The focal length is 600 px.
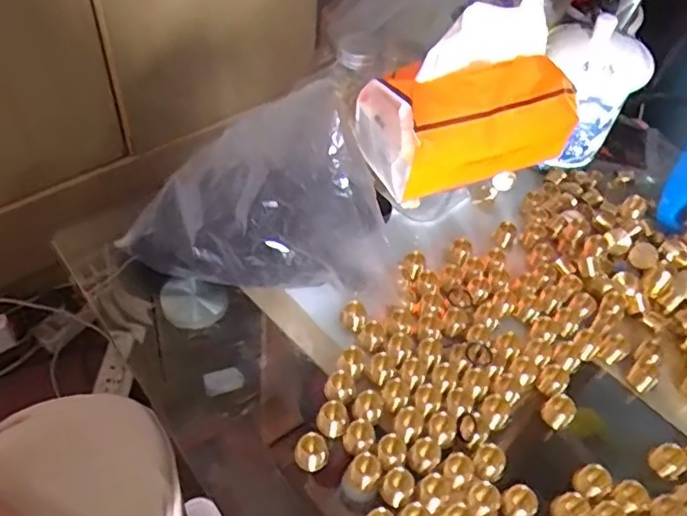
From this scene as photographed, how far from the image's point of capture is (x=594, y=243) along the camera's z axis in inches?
20.01

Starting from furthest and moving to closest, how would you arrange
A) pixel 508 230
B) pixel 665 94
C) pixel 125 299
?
pixel 665 94 → pixel 125 299 → pixel 508 230

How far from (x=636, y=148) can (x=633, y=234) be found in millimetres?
178

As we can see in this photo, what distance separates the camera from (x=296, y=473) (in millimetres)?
851

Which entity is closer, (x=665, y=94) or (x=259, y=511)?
(x=259, y=511)

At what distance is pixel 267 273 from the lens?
0.438 metres

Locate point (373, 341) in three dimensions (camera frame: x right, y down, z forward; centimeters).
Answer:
(2.2, 6.1, 44.0)

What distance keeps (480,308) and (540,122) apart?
150 mm

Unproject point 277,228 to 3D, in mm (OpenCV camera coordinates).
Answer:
(-44, -20, 395)

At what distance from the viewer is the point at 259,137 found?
1.240 feet

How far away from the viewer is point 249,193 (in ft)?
1.272

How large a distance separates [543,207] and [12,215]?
28.26 inches

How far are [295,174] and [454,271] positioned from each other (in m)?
0.189

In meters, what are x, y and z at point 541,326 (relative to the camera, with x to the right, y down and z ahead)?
(0.152, 0.052, 0.465)

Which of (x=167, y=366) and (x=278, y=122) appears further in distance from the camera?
(x=167, y=366)

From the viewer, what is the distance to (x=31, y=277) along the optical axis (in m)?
0.946

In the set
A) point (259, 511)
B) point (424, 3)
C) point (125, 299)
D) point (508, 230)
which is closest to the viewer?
point (508, 230)

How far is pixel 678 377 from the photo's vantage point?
454mm

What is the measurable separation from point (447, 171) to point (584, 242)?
0.507 feet

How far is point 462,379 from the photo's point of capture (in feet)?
1.409

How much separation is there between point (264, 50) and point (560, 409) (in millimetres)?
801

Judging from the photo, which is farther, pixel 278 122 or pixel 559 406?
pixel 559 406

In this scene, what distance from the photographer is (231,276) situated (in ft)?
1.497
